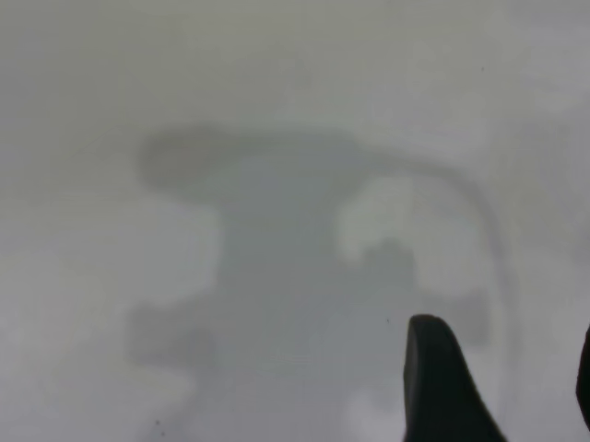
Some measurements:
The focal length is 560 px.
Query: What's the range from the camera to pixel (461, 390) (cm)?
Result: The camera is 9.4 cm from pixel (461, 390).
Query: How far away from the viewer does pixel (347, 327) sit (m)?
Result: The depth is 0.252 m.
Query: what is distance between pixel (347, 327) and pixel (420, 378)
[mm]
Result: I get 154 mm.
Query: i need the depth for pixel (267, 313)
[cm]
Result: Approximately 24.8 cm.
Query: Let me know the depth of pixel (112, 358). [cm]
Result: It's 24.3 cm away.
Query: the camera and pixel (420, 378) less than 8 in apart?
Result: yes
